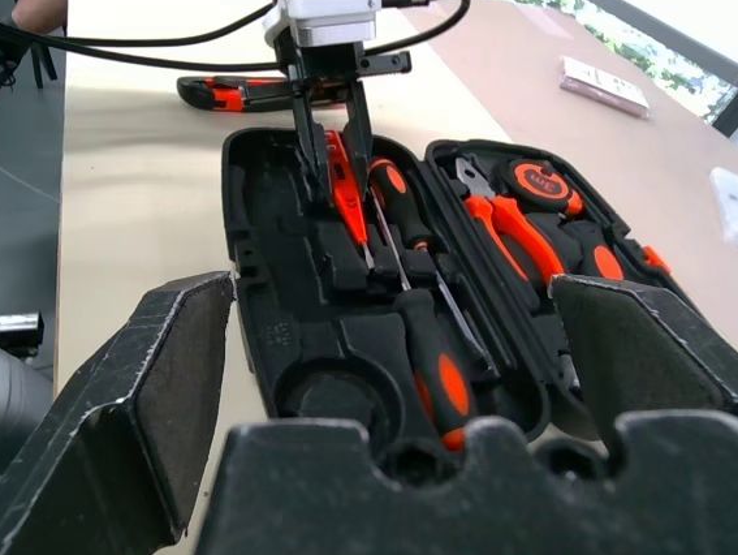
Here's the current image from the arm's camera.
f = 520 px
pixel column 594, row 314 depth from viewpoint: 8.7 cm.
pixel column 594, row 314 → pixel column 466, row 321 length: 20.1 cm.
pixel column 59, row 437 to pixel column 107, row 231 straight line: 26.2 cm.
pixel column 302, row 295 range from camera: 27.8 cm.
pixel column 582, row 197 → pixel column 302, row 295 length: 25.2 cm.
